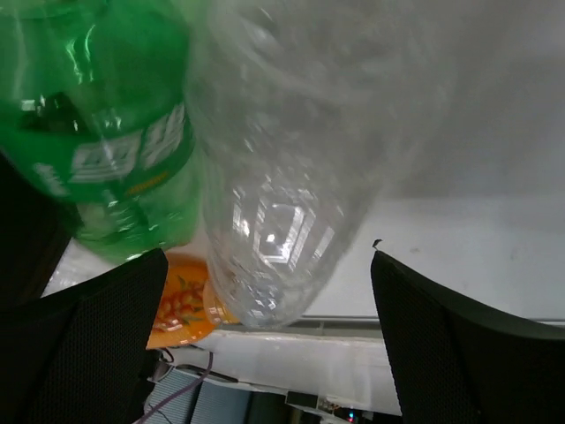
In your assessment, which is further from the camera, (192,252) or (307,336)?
(307,336)

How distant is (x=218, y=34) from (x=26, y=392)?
111 mm

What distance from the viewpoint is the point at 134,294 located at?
11.7cm

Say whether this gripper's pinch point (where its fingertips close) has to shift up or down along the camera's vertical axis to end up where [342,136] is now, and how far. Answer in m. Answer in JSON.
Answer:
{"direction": "up", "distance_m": 0.050}

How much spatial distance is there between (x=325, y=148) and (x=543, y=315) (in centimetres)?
21.1

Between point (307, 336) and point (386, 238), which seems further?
point (307, 336)

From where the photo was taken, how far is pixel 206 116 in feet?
0.466

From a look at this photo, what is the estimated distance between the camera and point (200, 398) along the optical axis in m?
2.349

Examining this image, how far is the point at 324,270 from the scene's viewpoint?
0.228m

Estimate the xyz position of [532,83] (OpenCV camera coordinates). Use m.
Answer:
(0.078, -0.042, 0.106)

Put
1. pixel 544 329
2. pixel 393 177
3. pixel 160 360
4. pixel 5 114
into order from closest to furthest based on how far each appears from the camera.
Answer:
1. pixel 544 329
2. pixel 5 114
3. pixel 393 177
4. pixel 160 360

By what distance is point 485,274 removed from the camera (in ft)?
0.683

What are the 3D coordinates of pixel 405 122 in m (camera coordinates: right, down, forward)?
(0.046, -0.036, 0.129)

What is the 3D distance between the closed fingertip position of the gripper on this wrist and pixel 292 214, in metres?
0.038

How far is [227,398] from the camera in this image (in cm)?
255.8

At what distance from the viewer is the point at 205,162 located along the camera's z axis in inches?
6.54

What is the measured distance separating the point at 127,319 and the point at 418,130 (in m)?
0.123

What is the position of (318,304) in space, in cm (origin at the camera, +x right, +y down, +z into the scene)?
(3.2, 7.9, 31.5)

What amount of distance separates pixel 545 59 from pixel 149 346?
0.296 metres

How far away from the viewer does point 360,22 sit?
0.336 feet

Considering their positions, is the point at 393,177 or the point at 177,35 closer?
the point at 177,35

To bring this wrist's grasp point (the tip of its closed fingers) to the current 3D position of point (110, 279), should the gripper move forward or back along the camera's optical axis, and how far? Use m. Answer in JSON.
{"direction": "back", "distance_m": 0.044}

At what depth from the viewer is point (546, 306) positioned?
226 millimetres

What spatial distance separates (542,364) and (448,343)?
1.12 inches

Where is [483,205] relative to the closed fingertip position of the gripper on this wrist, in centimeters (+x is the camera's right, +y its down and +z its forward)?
(9.8, -2.2, 0.8)

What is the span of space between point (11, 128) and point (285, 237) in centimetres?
12.8

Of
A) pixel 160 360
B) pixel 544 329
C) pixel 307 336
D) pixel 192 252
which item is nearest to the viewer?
pixel 544 329
